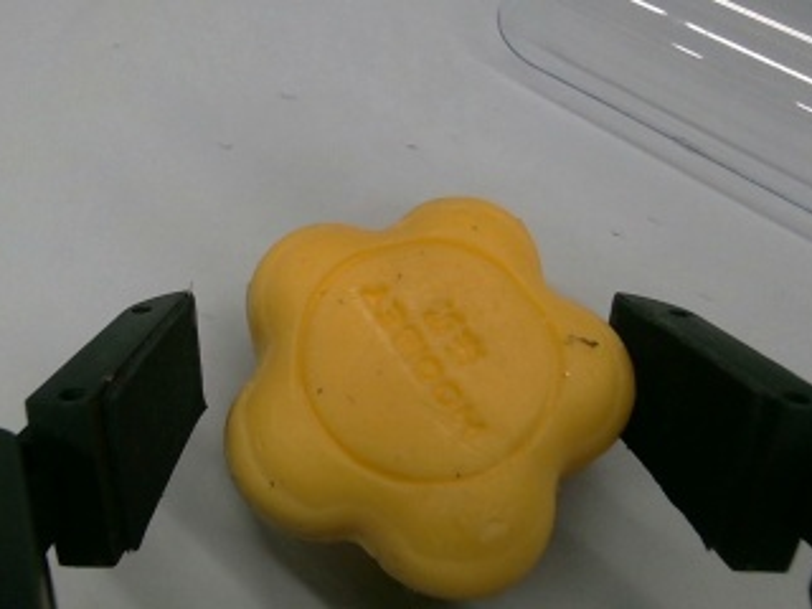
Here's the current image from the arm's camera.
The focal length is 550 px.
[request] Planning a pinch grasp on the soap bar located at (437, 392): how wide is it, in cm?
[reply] approximately 5.8 cm
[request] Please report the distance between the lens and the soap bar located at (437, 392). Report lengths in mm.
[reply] approximately 78 mm
